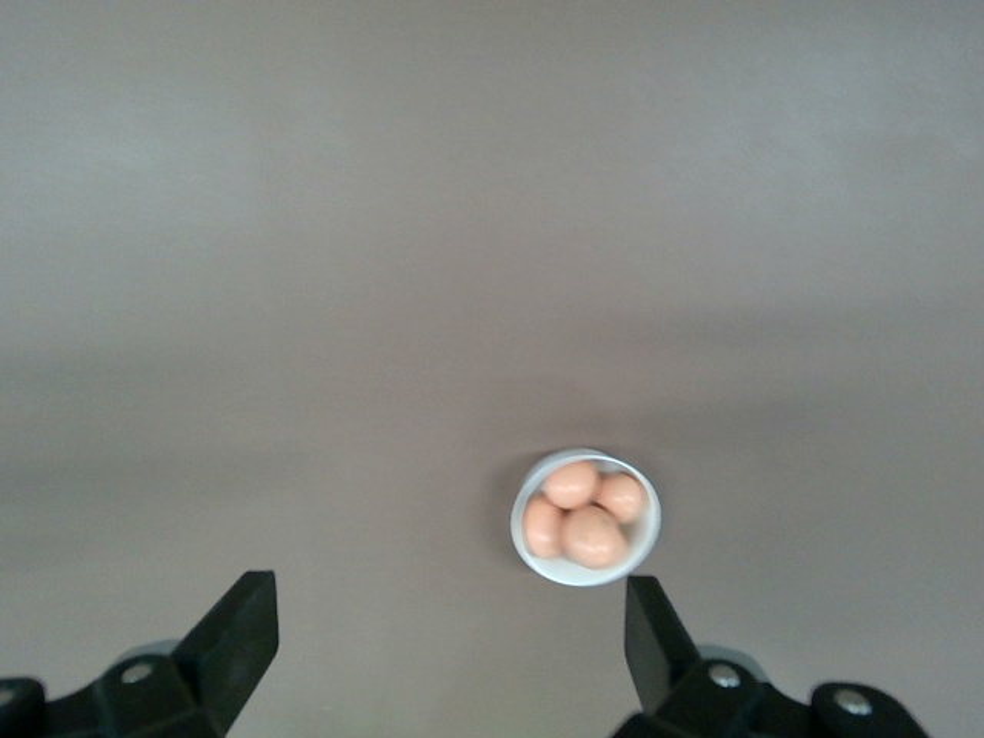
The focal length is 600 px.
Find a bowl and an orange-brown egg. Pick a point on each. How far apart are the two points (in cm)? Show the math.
Bowl: at (558, 569), depth ~ 50.0 cm
Orange-brown egg: at (620, 492), depth ~ 48.4 cm
Difference in the image plane ~ 8.3 cm
Depth difference = 50.0 - 48.4 = 1.6 cm
Straight-line distance = sqrt(difference in the image plane**2 + depth difference**2) = sqrt(8.3**2 + 1.6**2) = 8.5 cm
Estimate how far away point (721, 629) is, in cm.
57.1
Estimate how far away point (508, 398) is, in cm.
50.0
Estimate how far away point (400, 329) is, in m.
0.48
